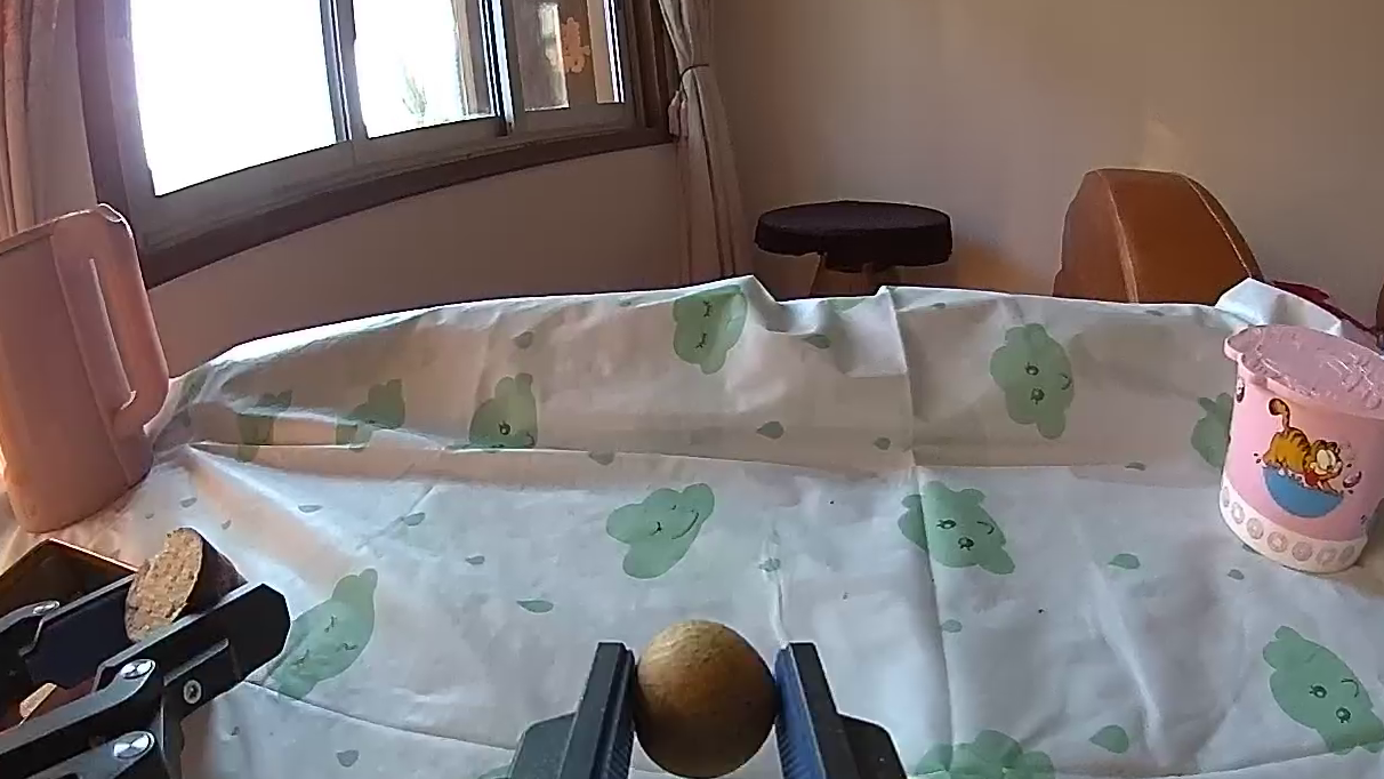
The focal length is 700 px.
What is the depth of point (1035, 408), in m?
0.318
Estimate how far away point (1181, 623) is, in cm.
21.0
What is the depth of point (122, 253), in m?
0.333
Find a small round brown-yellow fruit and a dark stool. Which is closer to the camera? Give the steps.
Small round brown-yellow fruit: at (705, 708), depth ≈ 10.6 cm
Dark stool: at (863, 245), depth ≈ 185.4 cm
Compare the depths: 10.6 < 185.4
Closer to the camera: small round brown-yellow fruit
